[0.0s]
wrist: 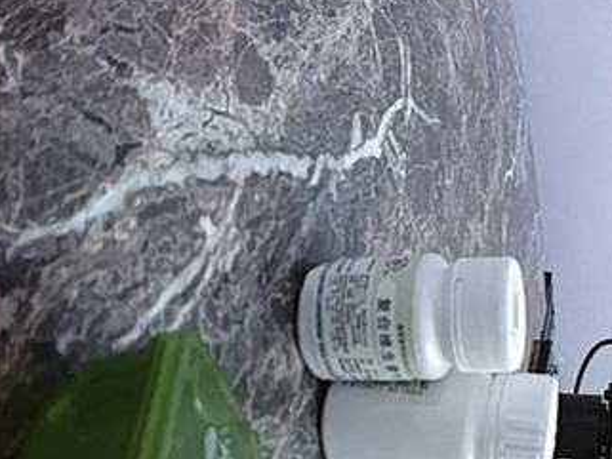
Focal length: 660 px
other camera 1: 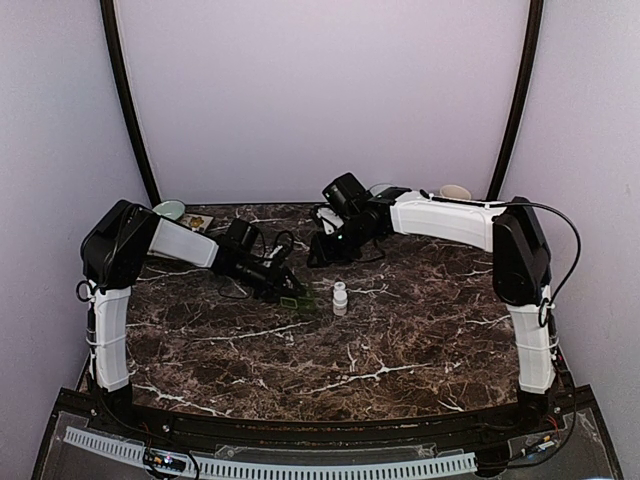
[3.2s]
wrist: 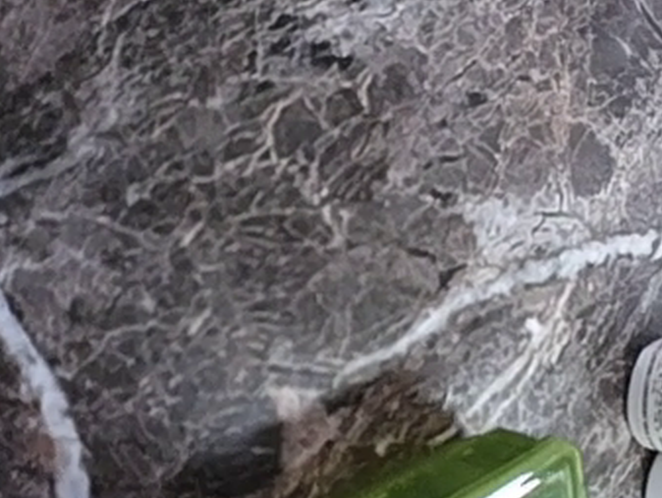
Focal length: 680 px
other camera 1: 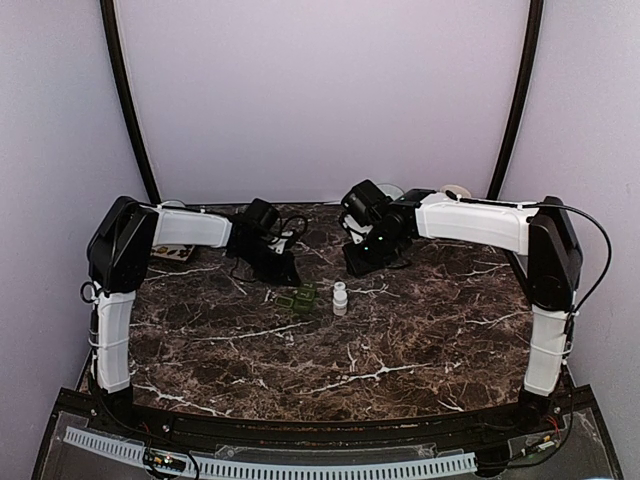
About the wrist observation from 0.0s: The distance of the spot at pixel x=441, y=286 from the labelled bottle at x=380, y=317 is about 0.015 metres.
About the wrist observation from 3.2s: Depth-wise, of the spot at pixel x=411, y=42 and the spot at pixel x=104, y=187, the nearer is the spot at pixel x=104, y=187.
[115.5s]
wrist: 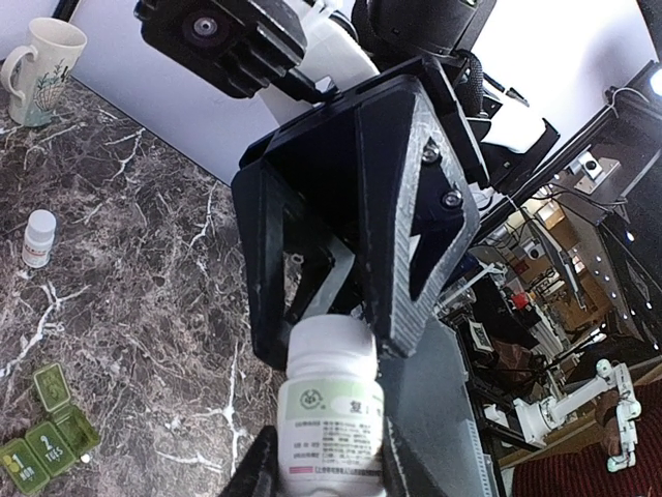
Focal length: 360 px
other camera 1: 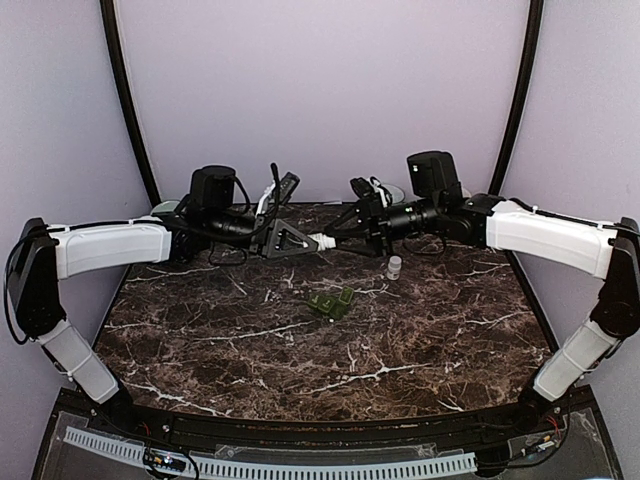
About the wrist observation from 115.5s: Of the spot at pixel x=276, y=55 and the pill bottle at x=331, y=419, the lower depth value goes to the pill bottle at x=331, y=419.
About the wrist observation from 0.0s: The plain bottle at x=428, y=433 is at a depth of 0.151 metres.
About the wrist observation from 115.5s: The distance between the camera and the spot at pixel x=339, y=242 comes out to 0.164 metres.
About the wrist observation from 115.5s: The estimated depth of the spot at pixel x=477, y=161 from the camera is 0.136 metres.
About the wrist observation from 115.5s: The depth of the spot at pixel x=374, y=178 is 0.100 metres.
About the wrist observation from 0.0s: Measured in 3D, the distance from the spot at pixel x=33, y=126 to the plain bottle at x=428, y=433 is 0.113 metres.
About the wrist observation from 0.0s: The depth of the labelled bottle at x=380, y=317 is 0.142 metres.
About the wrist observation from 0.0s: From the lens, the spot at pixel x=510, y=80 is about 0.512 metres away.
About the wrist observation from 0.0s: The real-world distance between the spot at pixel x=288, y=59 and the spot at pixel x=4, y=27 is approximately 0.085 metres.
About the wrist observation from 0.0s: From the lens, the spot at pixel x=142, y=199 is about 0.106 metres away.
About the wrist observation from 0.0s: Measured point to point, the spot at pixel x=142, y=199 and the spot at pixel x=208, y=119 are 0.026 metres apart.
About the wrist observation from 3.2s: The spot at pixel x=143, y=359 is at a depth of 0.095 metres.
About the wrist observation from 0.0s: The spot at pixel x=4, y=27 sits 0.081 metres from the camera.
